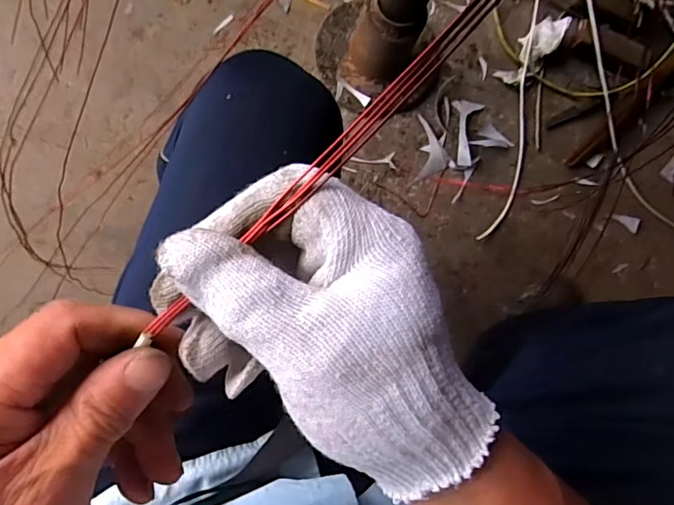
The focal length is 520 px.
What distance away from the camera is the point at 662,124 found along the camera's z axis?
925 mm

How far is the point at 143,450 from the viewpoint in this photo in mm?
211

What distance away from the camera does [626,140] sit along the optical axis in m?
0.938

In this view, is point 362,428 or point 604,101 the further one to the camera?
point 604,101

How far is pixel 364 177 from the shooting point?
0.849 metres

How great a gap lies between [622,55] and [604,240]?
336 mm

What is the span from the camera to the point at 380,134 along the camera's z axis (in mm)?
864

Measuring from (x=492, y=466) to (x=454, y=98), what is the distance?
80.2 cm

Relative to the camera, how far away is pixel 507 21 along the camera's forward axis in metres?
0.919

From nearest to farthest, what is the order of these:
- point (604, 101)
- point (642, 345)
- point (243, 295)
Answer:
point (243, 295), point (642, 345), point (604, 101)

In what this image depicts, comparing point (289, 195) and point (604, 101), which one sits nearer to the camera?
point (289, 195)

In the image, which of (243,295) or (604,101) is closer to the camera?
(243,295)

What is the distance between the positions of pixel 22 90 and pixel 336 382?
0.844 metres

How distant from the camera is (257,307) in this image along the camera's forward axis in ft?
0.549

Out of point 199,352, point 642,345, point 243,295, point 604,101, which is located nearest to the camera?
point 243,295

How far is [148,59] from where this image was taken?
2.665 ft

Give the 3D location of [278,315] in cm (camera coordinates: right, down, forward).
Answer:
(-1.9, 2.0, 16.8)

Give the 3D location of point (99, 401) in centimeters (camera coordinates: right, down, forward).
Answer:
(-8.3, 5.2, 17.8)

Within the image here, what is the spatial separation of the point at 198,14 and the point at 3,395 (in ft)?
2.653

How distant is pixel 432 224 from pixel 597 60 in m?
0.422

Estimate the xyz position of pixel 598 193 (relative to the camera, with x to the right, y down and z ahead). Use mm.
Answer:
(451, -102, 901)

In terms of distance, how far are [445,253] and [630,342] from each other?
0.443 metres

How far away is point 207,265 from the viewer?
0.553 ft
